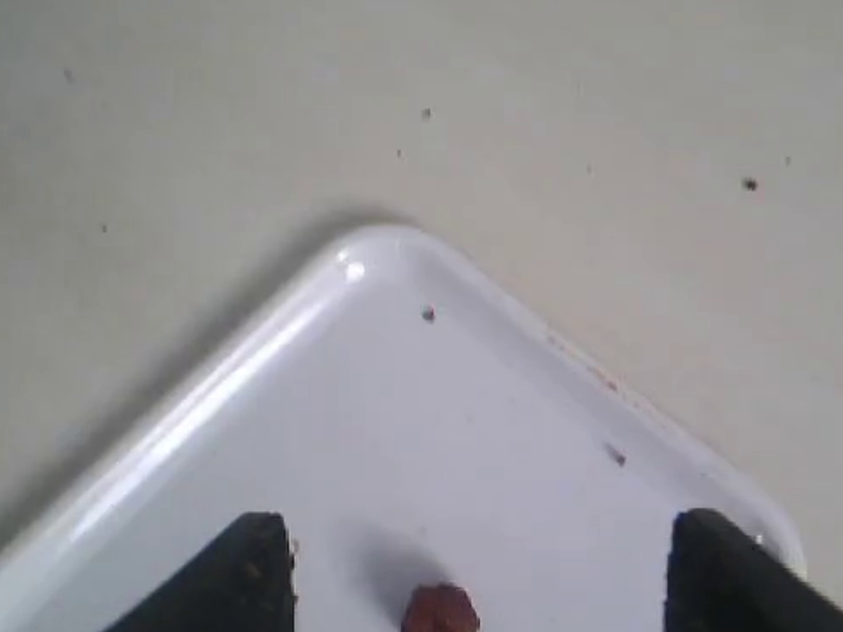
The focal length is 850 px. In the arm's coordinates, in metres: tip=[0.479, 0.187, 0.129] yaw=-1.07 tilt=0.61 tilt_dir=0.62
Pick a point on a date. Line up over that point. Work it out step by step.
Date: pixel (441, 625)
Going straight down, the gripper lands at: (509, 562)
Offset right in the image ≈ -0.020 m
Offset up in the image ≈ -0.018 m
Image right, in the arm's axes = (cos(yaw), sin(yaw)) = (cos(-1.07), sin(-1.07)) = (0.480, -0.877)
Image up, in the arm's axes = (-sin(yaw), cos(yaw)) = (0.877, 0.480)
Move = offset right · image right + offset up · image up = -0.020 · (0.480, -0.877) + (-0.018) · (0.877, 0.480) = (-0.025, 0.009) m
Target = tip + move = (0.479, 0.187) + (-0.025, 0.009) = (0.454, 0.196) m
Length of the move = √((-0.025)² + 0.009²) = 0.027 m
Lined up before the move (within 0.02 m)? 0.027 ≥ 0.02, so no
